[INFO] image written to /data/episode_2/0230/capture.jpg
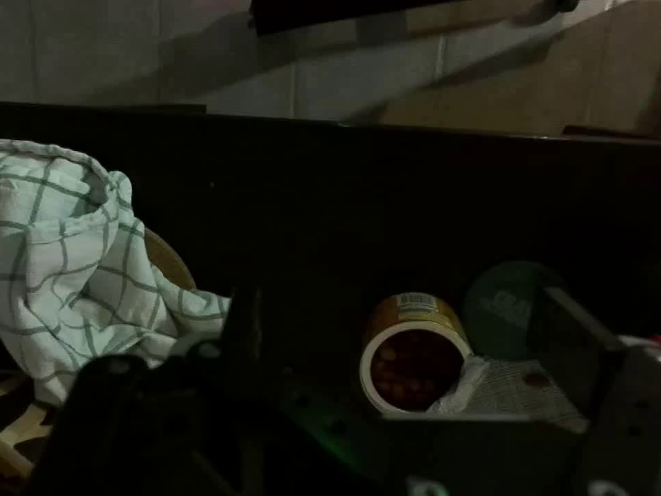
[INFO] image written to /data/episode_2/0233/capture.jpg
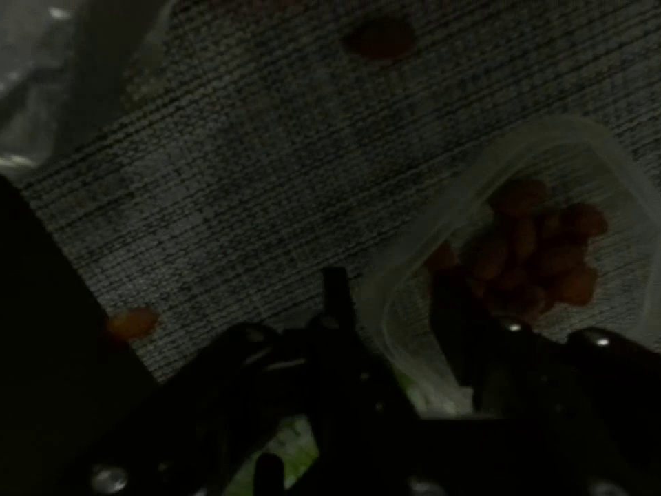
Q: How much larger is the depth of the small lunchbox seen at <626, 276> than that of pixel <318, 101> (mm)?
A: 46 mm
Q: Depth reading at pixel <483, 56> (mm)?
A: 161 mm
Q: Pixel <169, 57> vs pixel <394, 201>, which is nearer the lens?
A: Pixel <169, 57>
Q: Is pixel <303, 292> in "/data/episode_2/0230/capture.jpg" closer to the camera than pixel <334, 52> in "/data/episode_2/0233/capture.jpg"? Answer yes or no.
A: No
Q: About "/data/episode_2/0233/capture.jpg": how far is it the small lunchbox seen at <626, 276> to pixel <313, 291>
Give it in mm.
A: 122 mm
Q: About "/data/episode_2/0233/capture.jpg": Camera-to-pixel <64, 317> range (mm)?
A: 174 mm
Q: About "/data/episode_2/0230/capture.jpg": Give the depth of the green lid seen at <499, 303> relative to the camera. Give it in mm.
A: 426 mm
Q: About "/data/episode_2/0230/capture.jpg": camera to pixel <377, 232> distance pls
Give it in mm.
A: 421 mm
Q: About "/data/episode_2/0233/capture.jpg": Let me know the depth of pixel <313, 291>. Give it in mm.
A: 185 mm
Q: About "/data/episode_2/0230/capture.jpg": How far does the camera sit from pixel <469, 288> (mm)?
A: 426 mm
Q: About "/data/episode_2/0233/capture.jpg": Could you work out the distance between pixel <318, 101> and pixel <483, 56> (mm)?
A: 53 mm
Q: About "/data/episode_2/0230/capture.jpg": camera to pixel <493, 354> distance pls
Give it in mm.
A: 438 mm
